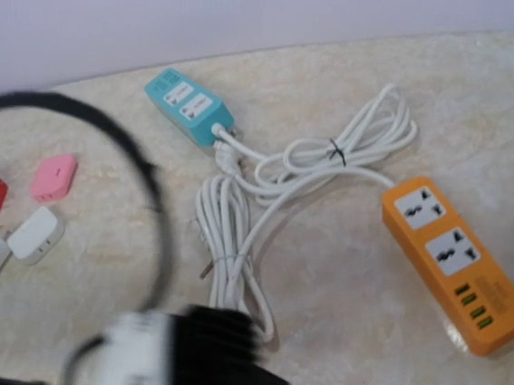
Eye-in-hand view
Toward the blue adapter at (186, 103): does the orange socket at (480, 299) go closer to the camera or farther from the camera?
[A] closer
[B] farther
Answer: B
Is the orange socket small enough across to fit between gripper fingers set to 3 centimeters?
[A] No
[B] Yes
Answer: A
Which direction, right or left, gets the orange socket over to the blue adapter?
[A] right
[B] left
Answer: B
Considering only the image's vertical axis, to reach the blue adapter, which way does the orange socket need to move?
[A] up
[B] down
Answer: A
